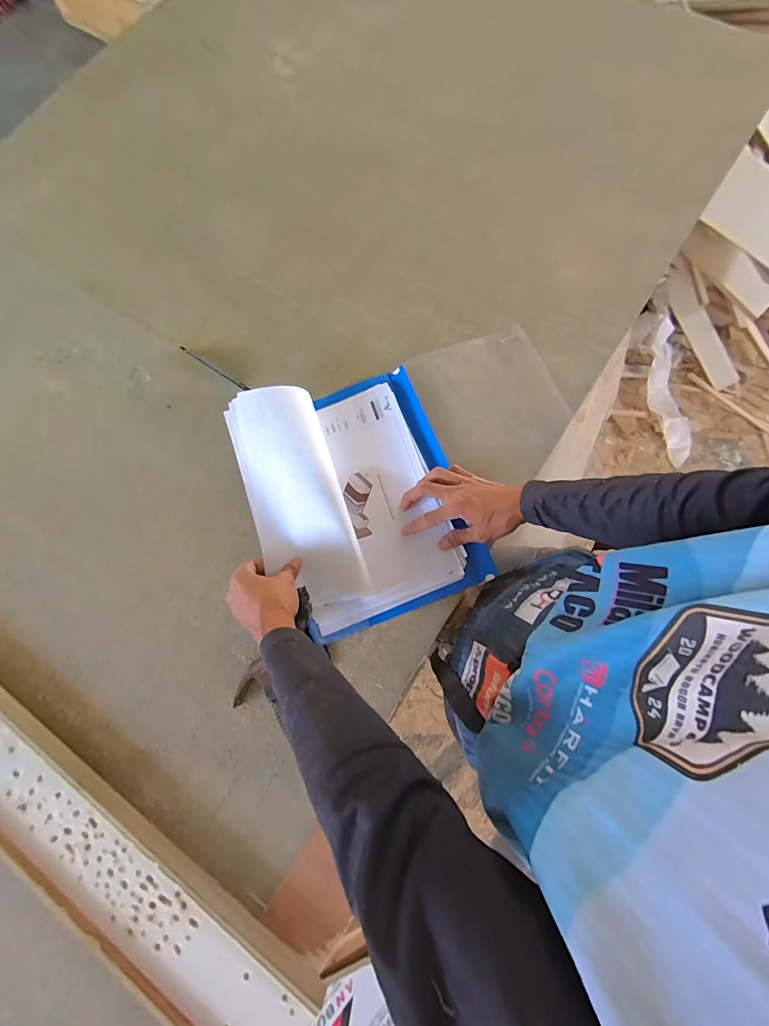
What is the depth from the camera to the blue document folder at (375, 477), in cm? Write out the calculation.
Opposite edges: (285, 385), (383, 623)
True size across the view ≈ 36.0 cm
Apparent size = √((383 - 285)² + (623 - 385)²) = 257 px
Focal length ≈ 410 px
Distance = focal length × true size / apparent size = 410 × 36.0 / 257 = 57.4 cm
